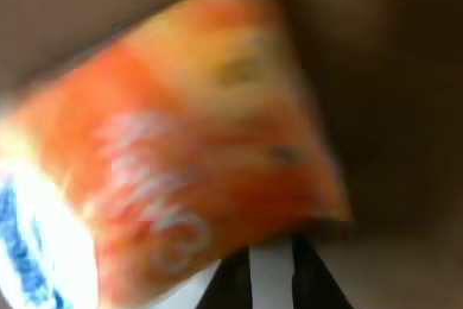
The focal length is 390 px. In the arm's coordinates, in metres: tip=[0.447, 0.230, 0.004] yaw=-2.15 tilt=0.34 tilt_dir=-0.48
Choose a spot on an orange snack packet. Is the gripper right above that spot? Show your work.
Orange snack packet: pixel (151, 161)
Going straight down, the gripper lands at: (261, 251)
Gap right in the image: about -0.021 m
Gap up in the image: about 0.029 m
Image right, in the arm's axes = (cos(yaw), sin(yaw)) = (cos(-2.15), sin(-2.15)) = (-0.547, -0.837)
Image up, in the arm's axes = (-sin(yaw), cos(yaw)) = (0.837, -0.547)
Move = gap right * image right + gap up * image up = -0.021 * (-0.547, -0.837) + 0.029 * (0.837, -0.547) = (0.036, 0.002) m
Goal = tip + move = (0.447, 0.230) + (0.036, 0.002) = (0.483, 0.232) m
Length of the move = sqrt(0.036^2 + 0.002^2) = 0.036 m
Lined up (within 0.02 m)? 0.036 >= 0.02, so no
